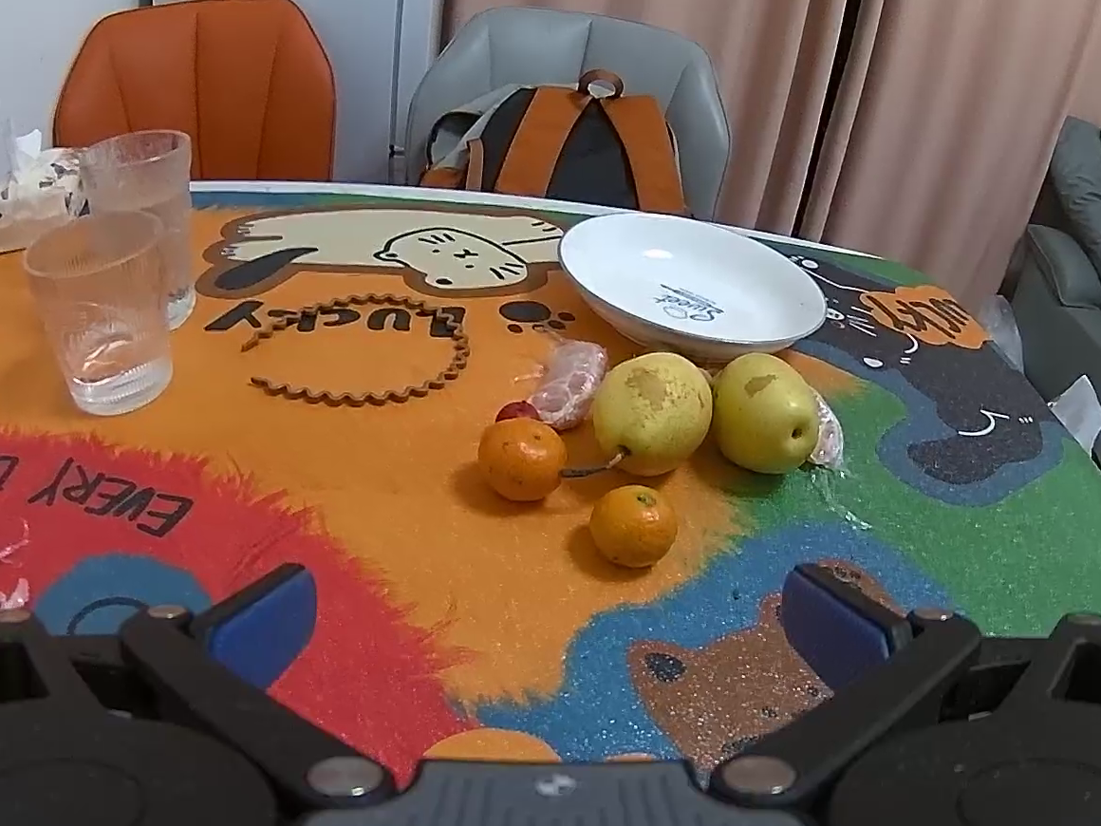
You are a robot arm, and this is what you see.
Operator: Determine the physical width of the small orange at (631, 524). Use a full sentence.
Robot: To grasp the small orange at (631, 524), the gripper must open about 3.8 cm.
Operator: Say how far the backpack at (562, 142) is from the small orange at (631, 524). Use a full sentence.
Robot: The distance from the backpack at (562, 142) to the small orange at (631, 524) is 72.3 cm.
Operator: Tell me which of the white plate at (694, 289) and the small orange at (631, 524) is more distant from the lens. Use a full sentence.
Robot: Between the white plate at (694, 289) and the small orange at (631, 524), the greater distance from the camera belongs to the white plate.
